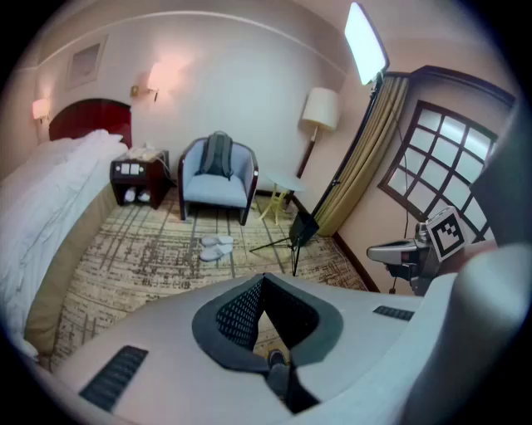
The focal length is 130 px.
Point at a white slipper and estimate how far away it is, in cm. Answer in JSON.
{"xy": [213, 252], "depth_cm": 98.5}
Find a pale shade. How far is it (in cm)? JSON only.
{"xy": [322, 108], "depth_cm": 103.7}
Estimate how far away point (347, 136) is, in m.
1.230
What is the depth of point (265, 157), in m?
1.663
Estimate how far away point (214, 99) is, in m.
1.060
